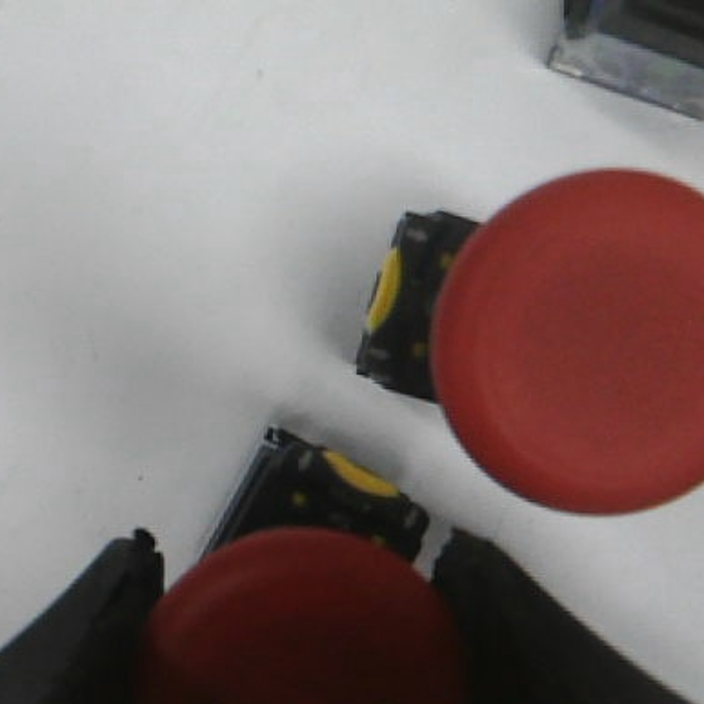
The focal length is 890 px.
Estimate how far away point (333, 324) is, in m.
0.170
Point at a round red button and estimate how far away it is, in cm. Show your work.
Pixel: (608, 319)
Edges: (604, 171), (604, 512)
Size in pixels = 512 - 171 = 341 px
Real size ≈ 3.7 cm
Depth = focal length * real size / size in pixels = 890 * 3.7 / 341 = 9.7 cm
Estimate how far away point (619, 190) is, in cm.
9.5
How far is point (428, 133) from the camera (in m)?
0.167
